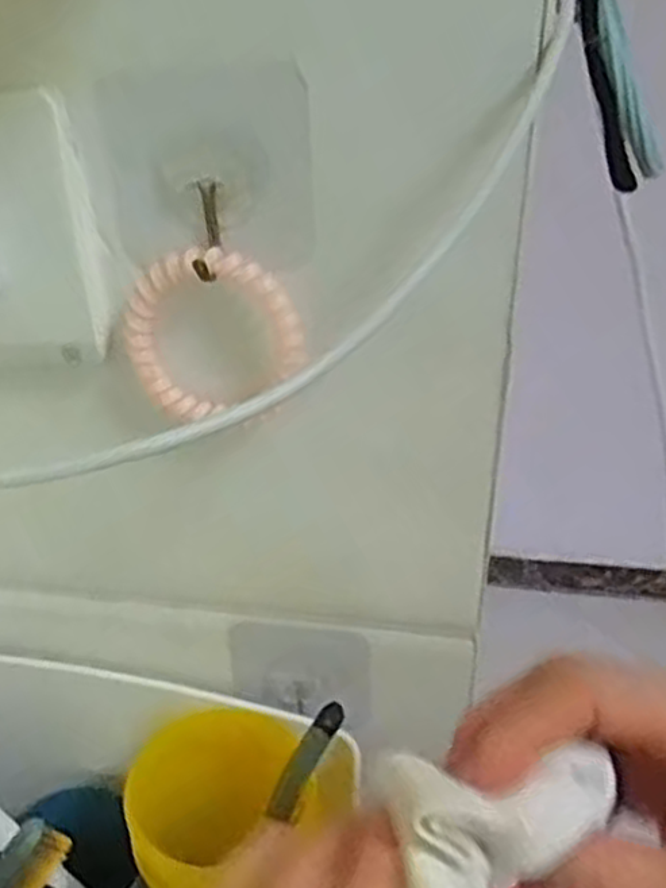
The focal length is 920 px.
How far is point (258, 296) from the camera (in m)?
0.276
